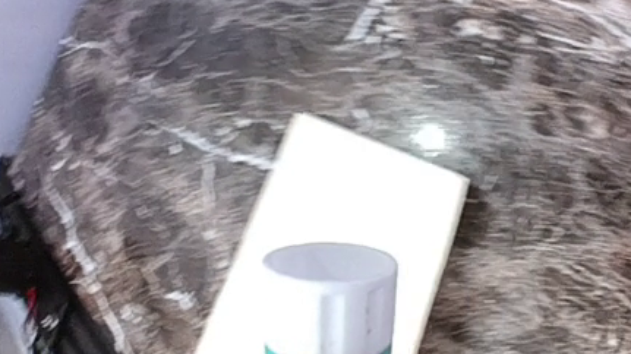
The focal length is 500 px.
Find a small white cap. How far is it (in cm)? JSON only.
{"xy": [330, 293], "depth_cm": 7.1}
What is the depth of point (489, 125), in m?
0.254
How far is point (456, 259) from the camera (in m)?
0.244
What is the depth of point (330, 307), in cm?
7.1
